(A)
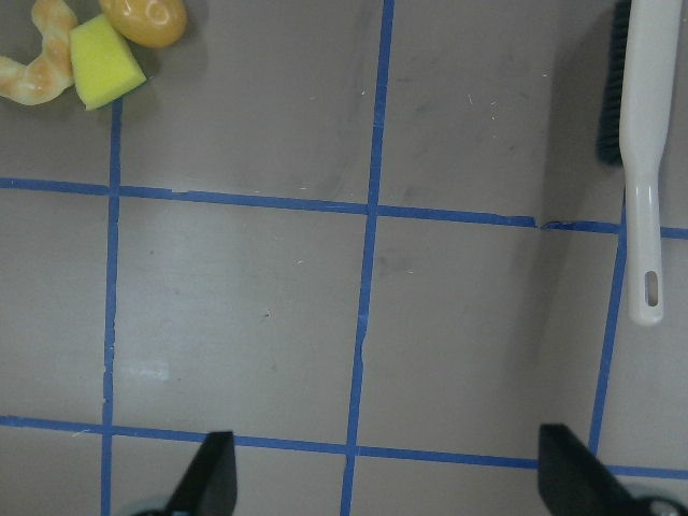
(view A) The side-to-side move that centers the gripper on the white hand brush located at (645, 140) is 0.228 m right.
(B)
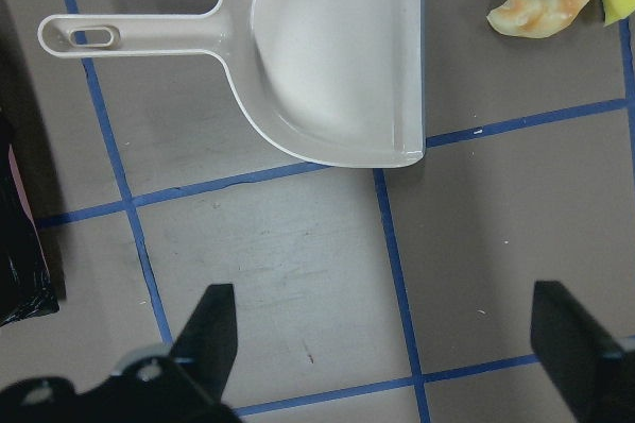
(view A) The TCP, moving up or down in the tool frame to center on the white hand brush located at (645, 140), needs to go 0.129 m up.
